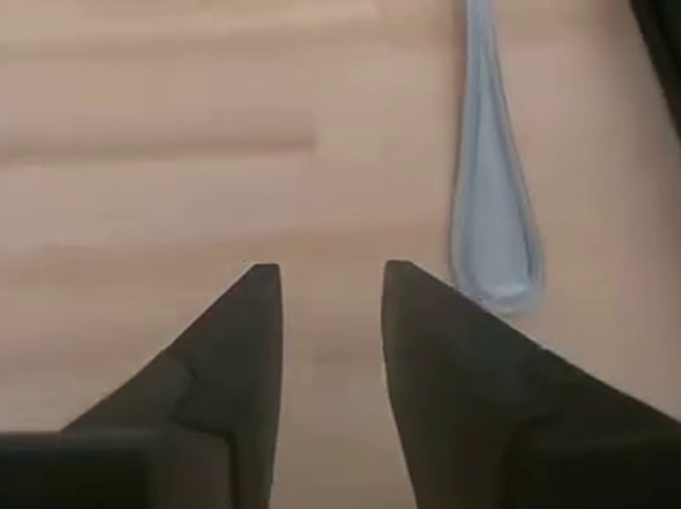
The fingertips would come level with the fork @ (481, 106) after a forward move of 77 mm.
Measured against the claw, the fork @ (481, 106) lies right.
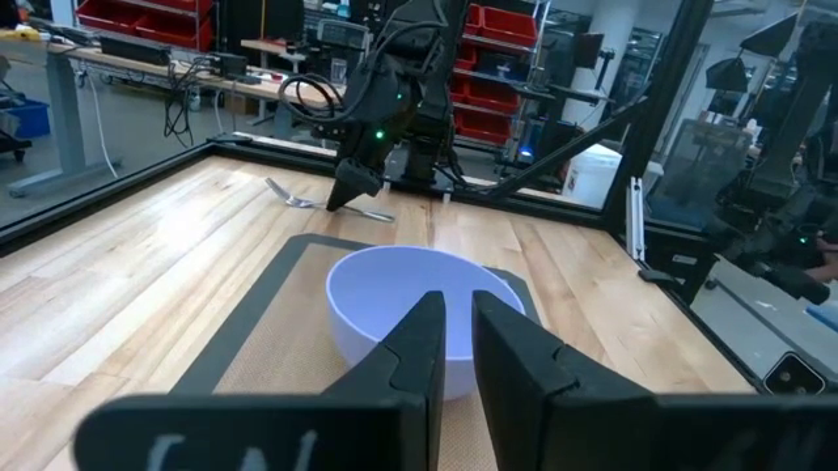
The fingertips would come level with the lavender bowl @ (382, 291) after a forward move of 237 mm.
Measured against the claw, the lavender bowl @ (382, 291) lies left.
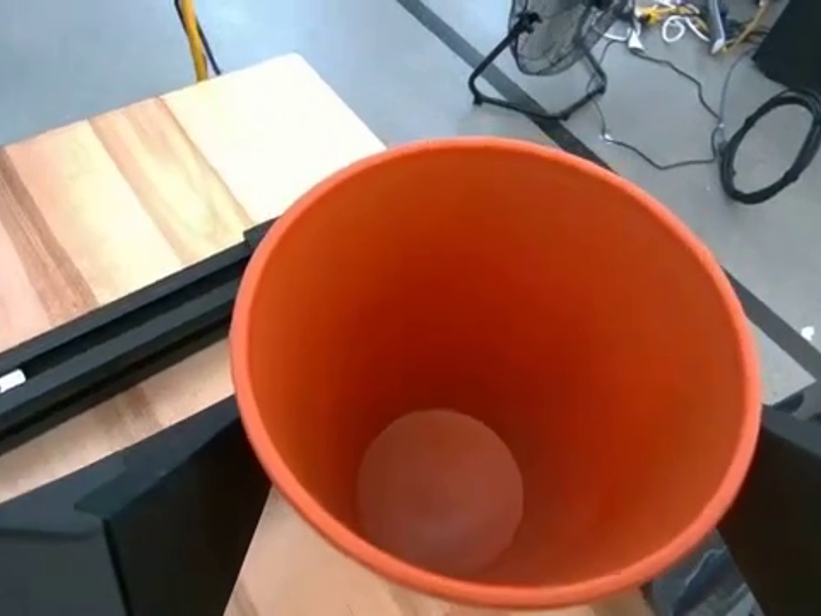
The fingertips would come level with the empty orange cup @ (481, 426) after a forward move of 45 mm.
